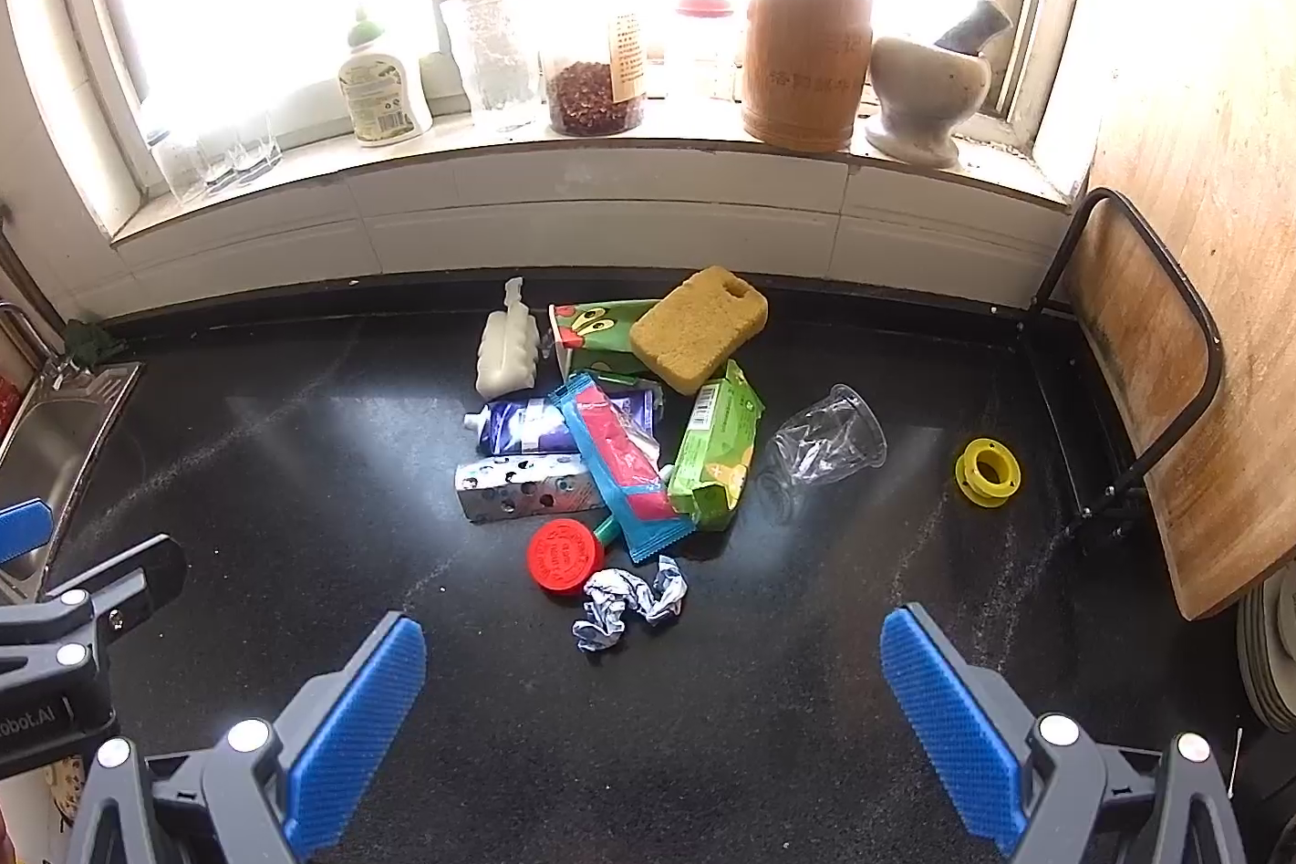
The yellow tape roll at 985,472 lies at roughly 41.0 centimeters from the camera.
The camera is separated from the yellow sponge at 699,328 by 39.9 centimeters.
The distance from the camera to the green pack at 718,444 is 37.7 centimeters.
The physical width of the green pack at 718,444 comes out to 5.0 centimeters.
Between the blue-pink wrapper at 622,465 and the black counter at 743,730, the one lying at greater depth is the blue-pink wrapper.
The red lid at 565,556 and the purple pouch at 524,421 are 12.2 centimeters apart.
